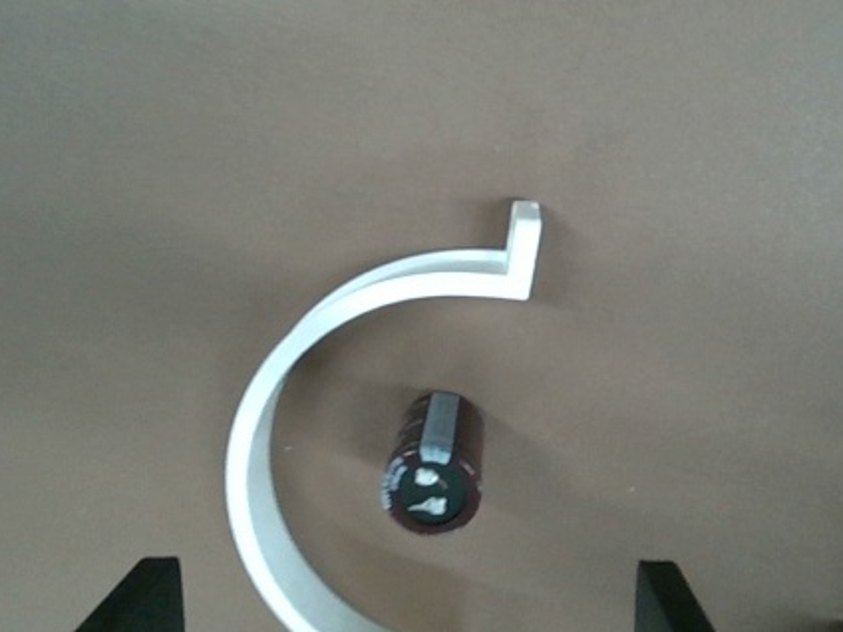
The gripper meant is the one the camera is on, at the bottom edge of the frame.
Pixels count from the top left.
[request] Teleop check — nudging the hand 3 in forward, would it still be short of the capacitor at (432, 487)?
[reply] No
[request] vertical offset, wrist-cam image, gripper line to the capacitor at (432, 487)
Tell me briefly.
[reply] It's 0.2 in up.
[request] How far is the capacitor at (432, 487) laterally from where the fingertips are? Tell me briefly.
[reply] Looks like 0.1 in right.
